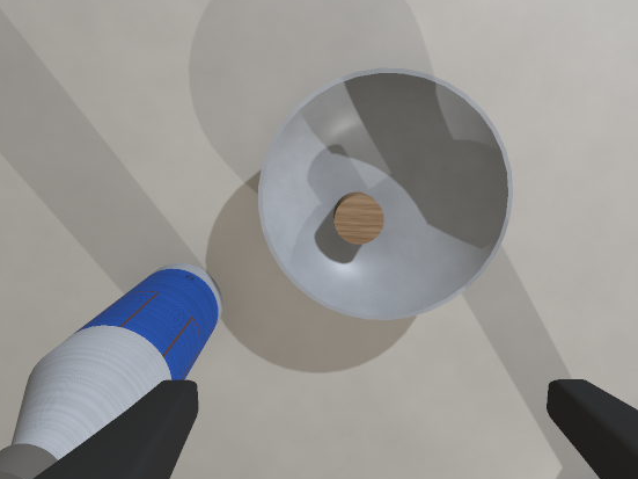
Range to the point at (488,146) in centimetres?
about 26.6 centimetres

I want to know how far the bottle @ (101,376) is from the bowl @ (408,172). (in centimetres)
about 23.0 centimetres

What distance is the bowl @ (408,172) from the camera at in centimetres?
about 30.1 centimetres

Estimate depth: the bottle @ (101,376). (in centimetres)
about 18.7 centimetres

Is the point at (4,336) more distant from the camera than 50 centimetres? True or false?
false

